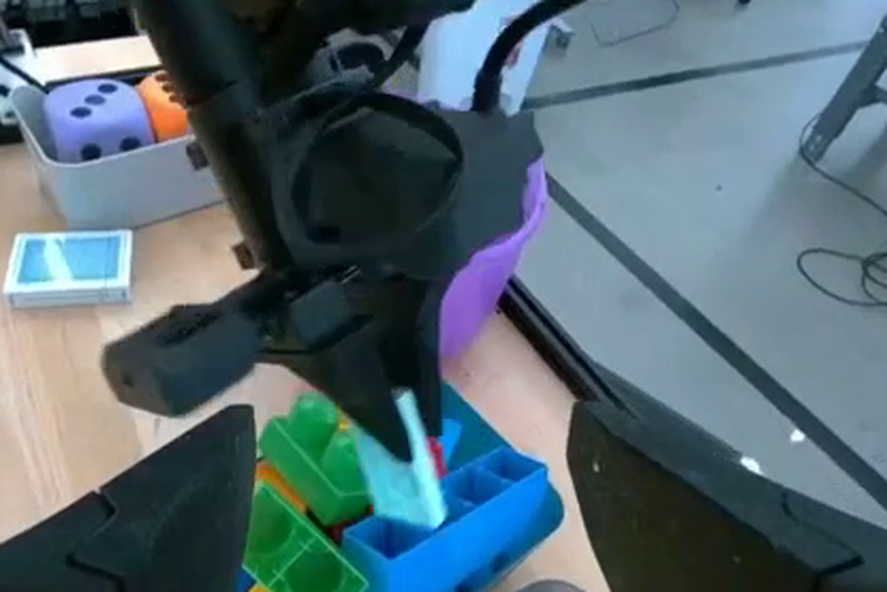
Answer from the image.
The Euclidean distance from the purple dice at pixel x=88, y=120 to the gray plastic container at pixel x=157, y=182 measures 73 millimeters.
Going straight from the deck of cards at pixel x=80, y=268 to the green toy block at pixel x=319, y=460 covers 292 millimeters.
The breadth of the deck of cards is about 90 millimeters.
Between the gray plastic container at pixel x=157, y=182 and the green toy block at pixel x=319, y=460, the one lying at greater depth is the gray plastic container.
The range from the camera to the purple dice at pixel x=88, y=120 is 563 millimeters.
